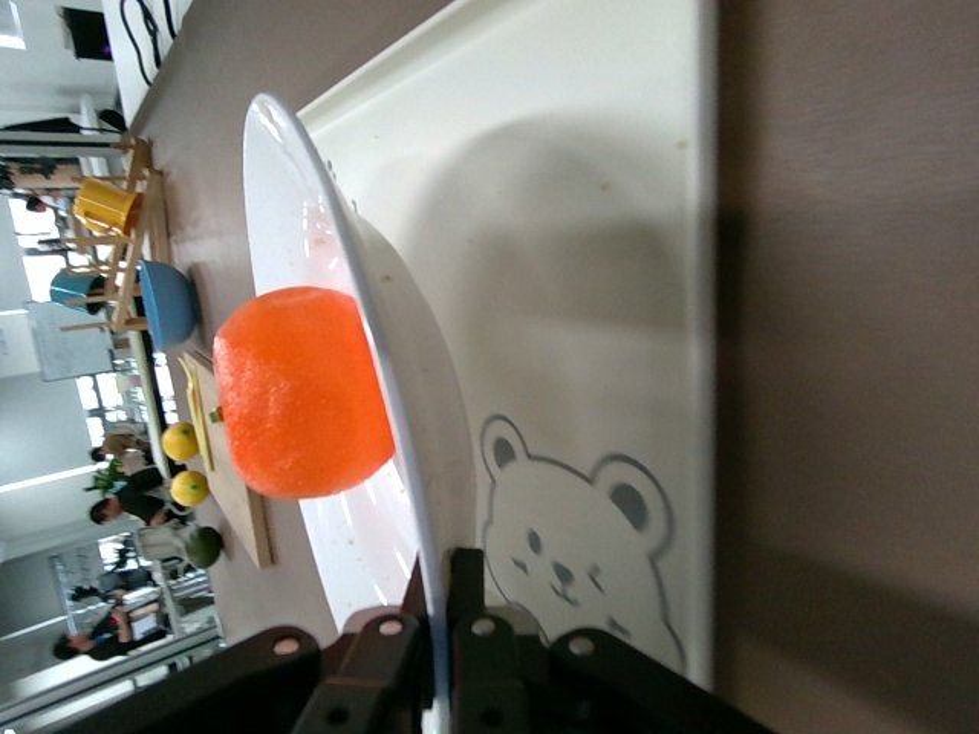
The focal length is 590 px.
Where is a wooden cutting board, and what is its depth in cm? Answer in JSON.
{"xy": [239, 503], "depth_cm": 76.8}
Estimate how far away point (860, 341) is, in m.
0.128
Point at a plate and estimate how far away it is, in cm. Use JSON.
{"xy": [413, 508], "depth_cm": 12.3}
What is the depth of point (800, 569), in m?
0.149
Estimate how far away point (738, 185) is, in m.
0.143
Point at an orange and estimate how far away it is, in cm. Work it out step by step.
Position in the image: (303, 416)
Edges: (274, 291), (323, 495)
Apparent size = √((323 − 274)² + (495 − 291)²) = 210 px
Physical size ≈ 6.5 cm
Distance from the camera = focal length × physical size / apparent size = 590 × 6.5 / 210 = 18.3 cm
